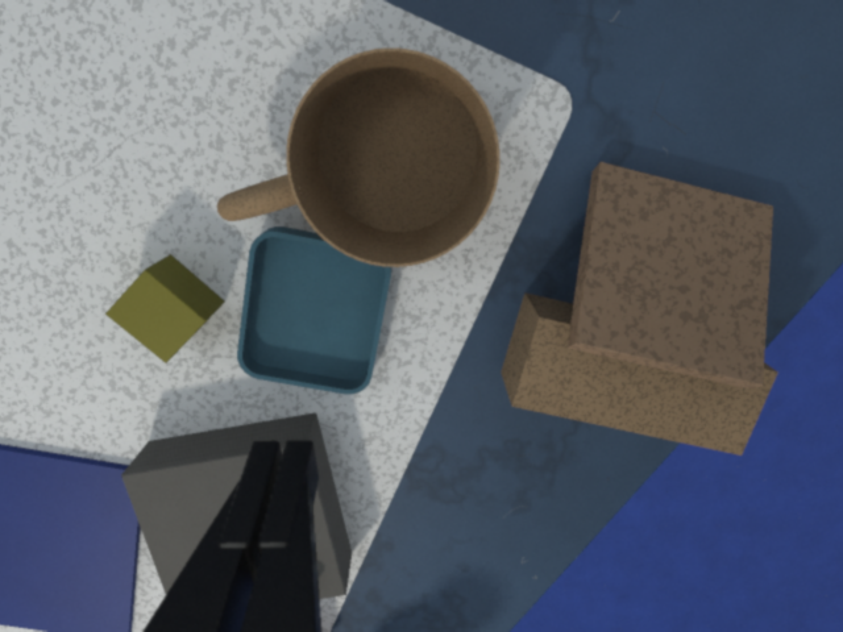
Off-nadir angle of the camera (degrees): 18
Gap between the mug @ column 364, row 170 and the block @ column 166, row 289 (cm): 4.1
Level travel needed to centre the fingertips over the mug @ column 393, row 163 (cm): 5.6
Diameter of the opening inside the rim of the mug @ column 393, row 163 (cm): 7.0
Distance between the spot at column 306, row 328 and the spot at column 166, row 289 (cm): 6.3
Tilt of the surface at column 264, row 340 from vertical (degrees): 90
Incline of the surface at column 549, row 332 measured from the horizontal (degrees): 0
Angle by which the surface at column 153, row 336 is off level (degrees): 0
